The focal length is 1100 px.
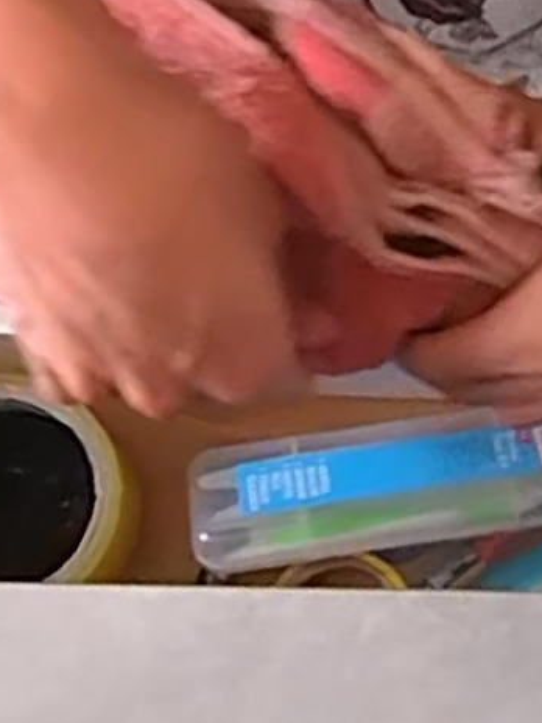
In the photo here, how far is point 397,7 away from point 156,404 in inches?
10.65

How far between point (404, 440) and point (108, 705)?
0.254 meters

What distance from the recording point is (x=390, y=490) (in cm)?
41.3

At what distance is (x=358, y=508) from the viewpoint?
41.2 cm

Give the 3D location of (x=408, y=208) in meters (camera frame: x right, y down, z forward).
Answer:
(0.038, -0.041, 0.300)

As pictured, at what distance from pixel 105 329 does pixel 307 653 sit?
122mm

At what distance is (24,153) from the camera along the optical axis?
0.244 m

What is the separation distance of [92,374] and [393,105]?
107 mm

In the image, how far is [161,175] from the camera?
0.820ft

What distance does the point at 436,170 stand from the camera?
300 mm

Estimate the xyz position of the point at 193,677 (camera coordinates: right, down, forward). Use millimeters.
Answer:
(-13, 54, 184)

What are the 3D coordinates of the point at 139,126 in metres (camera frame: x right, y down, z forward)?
(-0.027, -0.049, 0.244)

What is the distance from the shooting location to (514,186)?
10.84 inches

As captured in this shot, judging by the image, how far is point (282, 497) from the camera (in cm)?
41.4

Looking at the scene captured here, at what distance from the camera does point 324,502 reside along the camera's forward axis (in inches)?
16.23

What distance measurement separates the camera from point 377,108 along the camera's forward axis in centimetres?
30.3
